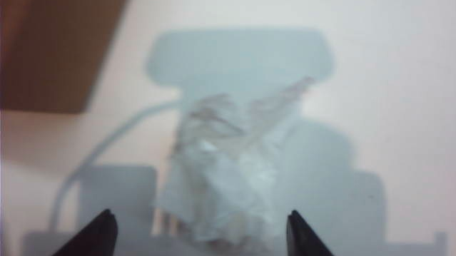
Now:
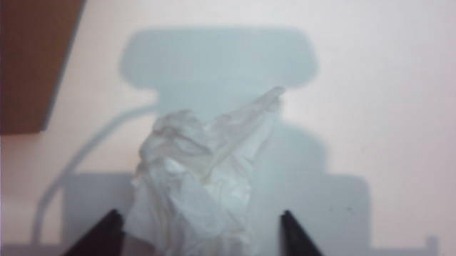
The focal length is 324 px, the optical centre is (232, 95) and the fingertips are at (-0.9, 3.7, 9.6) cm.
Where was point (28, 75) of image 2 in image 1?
[70, 64]
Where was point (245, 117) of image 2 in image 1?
[278, 103]
